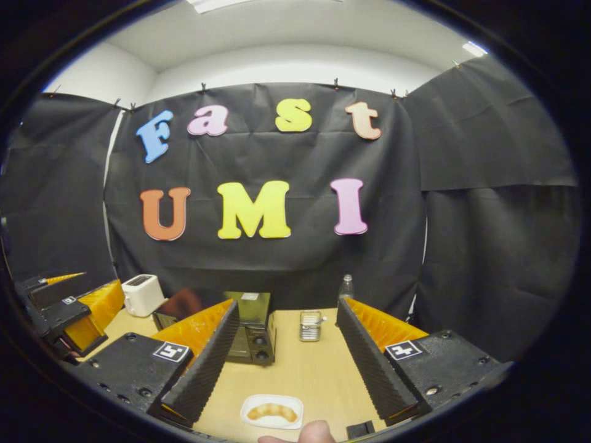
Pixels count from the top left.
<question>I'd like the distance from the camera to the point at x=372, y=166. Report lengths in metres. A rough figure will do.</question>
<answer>0.96 metres</answer>
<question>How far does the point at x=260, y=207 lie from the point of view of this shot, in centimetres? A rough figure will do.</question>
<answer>95 centimetres</answer>
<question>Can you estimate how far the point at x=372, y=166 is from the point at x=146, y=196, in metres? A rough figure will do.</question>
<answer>1.26 metres</answer>
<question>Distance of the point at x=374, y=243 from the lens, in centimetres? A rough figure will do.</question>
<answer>97 centimetres</answer>
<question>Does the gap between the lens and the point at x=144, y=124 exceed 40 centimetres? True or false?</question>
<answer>true</answer>
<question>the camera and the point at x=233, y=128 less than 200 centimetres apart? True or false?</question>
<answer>true</answer>
